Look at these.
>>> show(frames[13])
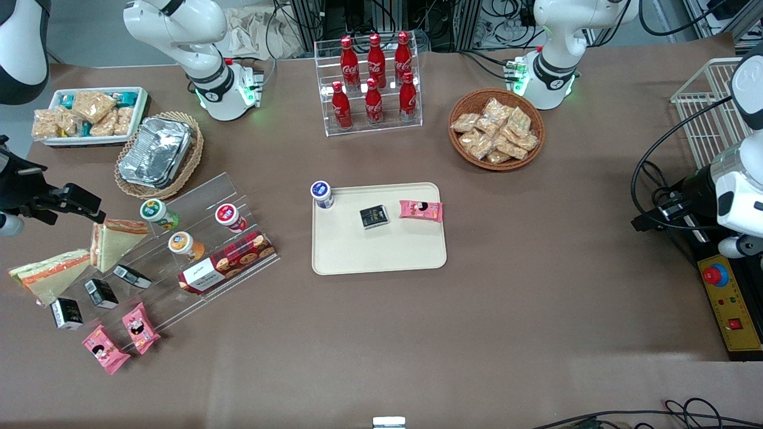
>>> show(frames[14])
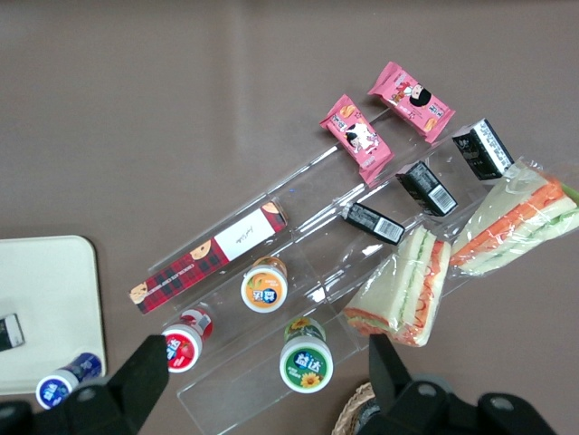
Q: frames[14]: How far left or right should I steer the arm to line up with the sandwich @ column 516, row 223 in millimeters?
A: right by 237
